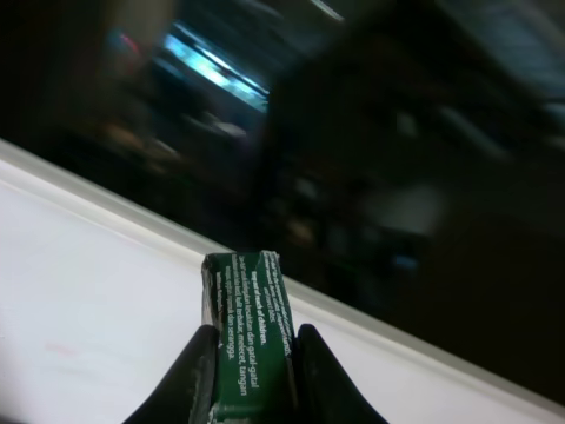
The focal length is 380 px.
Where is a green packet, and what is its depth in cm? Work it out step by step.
Pixel: (241, 322)
Endpoints: (220, 339), (293, 335)
Size in pixels = √((293 − 220)² + (339 − 335)²) = 73 px
Real size ≈ 1.5 cm
Distance from the camera = focal length × real size ÷ size in pixels = 380 × 1.5 ÷ 73 = 7.8 cm
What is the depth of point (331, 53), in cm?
106.4
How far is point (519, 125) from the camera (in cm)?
138.5
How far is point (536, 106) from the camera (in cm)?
135.1
